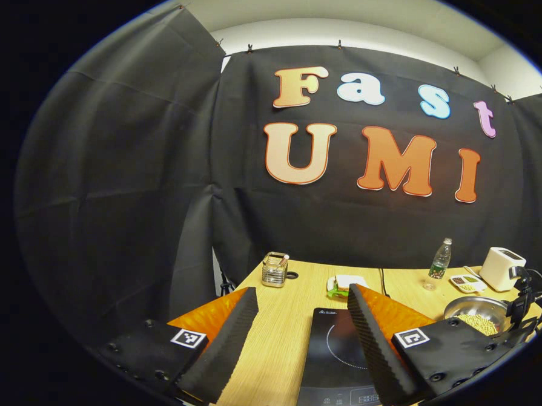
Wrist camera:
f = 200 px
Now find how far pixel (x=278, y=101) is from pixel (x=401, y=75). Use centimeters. 68.2 cm
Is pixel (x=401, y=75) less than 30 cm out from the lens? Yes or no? No
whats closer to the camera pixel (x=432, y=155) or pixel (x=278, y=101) Pixel (x=432, y=155)
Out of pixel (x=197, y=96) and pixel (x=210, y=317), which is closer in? Pixel (x=210, y=317)
